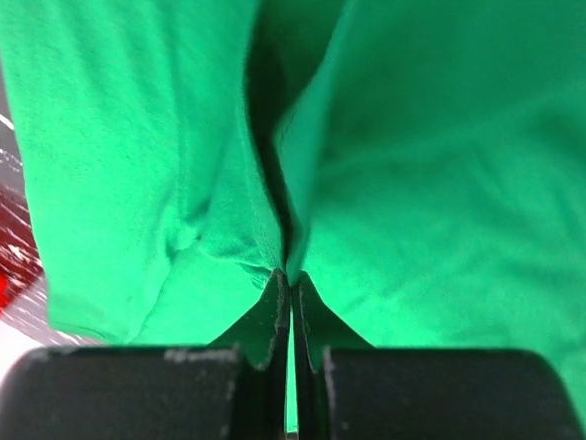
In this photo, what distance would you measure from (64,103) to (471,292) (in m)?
0.197

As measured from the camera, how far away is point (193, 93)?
13.9 cm

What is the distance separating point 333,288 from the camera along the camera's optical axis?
0.207 m

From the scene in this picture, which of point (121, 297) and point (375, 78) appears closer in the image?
point (375, 78)

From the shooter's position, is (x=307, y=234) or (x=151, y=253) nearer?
(x=307, y=234)

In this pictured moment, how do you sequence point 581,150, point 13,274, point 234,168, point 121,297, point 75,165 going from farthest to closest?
point 13,274
point 121,297
point 75,165
point 234,168
point 581,150

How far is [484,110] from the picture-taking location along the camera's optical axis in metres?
0.108

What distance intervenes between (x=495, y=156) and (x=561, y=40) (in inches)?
1.39

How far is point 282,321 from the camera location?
3.75 inches

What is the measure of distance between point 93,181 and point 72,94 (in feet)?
0.196

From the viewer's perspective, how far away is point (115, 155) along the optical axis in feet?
0.616

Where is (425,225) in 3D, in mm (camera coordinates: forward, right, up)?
(146, 50, -2)

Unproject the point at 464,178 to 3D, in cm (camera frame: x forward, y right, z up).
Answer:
(12.6, 5.6, 1.3)

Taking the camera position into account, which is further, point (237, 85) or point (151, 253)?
point (151, 253)

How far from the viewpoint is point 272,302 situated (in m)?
0.109

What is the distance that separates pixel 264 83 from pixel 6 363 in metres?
0.931

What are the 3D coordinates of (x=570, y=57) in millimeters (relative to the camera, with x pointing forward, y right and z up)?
(90, 65, 38)

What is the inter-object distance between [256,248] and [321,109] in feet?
0.301

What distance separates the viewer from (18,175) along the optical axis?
257 mm

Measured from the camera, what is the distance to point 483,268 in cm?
15.2

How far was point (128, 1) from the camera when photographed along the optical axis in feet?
0.398

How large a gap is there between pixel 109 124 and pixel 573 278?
19.6 cm

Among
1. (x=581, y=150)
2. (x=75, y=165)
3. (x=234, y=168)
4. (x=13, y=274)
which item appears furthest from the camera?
(x=13, y=274)
